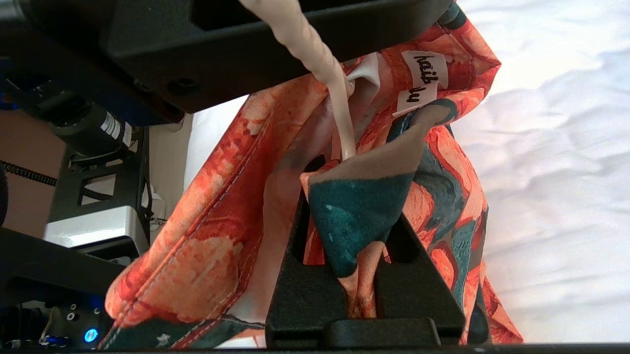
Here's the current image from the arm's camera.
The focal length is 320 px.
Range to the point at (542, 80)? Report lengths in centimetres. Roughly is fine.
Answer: 39 centimetres
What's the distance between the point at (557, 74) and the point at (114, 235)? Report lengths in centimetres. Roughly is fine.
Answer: 66 centimetres
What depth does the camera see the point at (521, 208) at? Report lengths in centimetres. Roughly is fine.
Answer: 34 centimetres
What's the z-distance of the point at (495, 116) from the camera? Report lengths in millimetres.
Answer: 395 millimetres
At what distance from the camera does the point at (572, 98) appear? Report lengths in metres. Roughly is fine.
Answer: 0.37 metres
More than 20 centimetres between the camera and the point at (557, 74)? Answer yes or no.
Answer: yes
